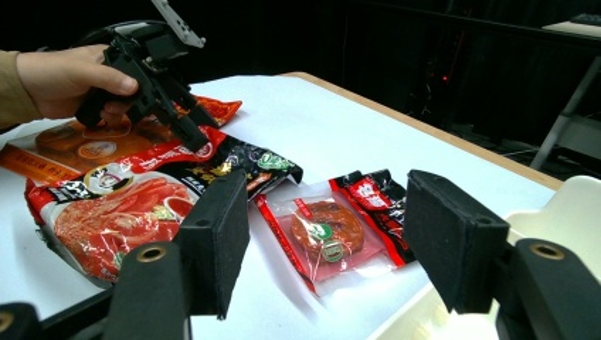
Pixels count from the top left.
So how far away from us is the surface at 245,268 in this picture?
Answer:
247 mm
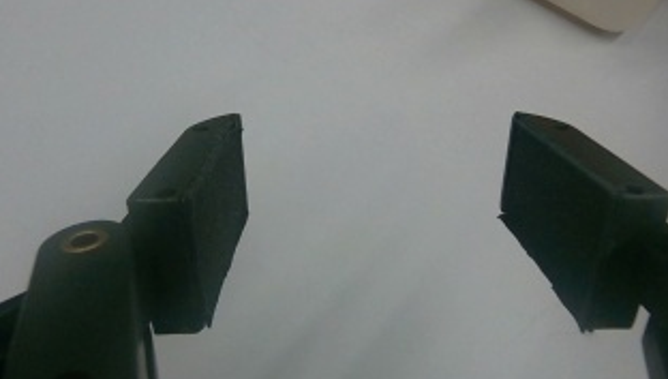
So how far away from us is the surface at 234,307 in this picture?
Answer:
177 mm
